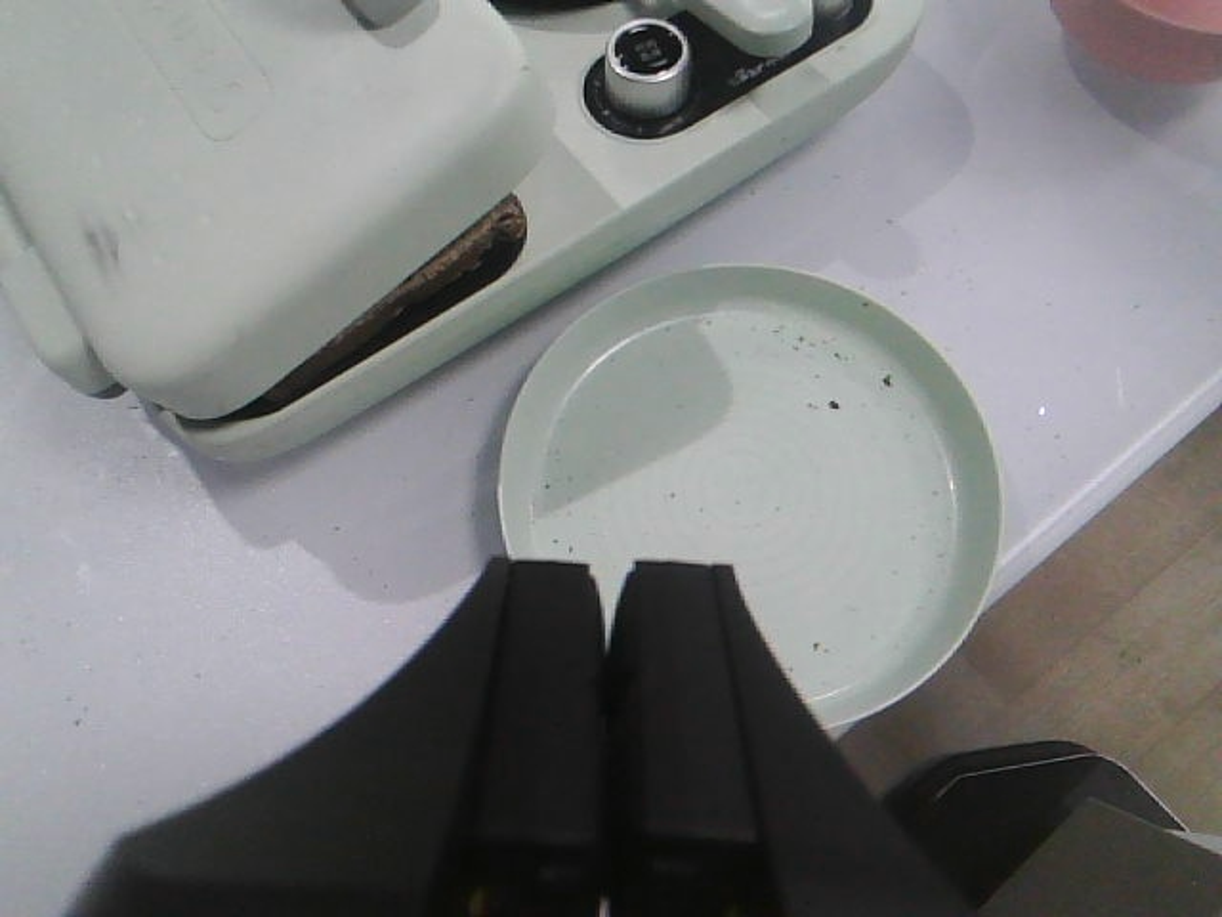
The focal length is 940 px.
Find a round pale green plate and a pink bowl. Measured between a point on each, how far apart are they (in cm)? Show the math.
Round pale green plate: pixel (749, 419), depth ≈ 37.6 cm
Pink bowl: pixel (1156, 39), depth ≈ 38.8 cm
Difference across the image ≈ 22.8 cm
Depth difference = 38.8 - 37.6 = 1.2 cm
Distance = √(difference across the image² + depth difference²) = √(22.8² + 1.2²) = 22.8 cm
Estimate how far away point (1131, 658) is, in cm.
103.1
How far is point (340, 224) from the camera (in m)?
0.282
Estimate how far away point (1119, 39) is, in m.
0.398
